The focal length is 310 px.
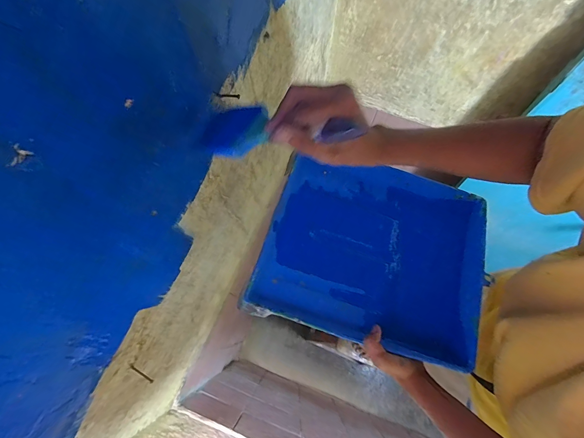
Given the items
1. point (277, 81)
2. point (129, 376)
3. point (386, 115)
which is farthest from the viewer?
point (386, 115)

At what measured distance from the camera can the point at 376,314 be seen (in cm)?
48.4

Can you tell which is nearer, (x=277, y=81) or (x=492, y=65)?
(x=277, y=81)

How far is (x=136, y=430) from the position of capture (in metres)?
0.647

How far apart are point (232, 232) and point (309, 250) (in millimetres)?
319

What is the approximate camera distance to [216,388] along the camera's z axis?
111.2cm

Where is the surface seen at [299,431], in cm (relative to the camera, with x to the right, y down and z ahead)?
(2.2, 68.4, 99.8)

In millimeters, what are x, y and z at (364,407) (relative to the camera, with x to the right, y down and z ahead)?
(399, 1033, 1710)

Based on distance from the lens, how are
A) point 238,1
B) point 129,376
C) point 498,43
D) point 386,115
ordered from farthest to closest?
point 386,115
point 498,43
point 129,376
point 238,1

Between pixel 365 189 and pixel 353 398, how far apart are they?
5.246ft

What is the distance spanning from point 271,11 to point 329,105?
1.020 feet

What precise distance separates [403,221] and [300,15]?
1.500ft

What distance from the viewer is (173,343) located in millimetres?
663

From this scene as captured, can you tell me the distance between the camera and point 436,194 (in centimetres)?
55.2

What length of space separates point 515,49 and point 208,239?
34.56 inches

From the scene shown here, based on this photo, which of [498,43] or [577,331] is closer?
[577,331]

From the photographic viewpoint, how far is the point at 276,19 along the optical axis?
0.524m

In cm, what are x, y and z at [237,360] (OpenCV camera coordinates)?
(-28.8, 74.5, 163.2)

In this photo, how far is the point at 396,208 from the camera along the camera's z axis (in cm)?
55.4

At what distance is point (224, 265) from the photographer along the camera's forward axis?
2.685ft

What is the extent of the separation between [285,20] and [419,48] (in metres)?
0.494

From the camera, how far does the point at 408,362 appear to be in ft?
1.412

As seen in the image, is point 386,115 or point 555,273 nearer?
point 555,273
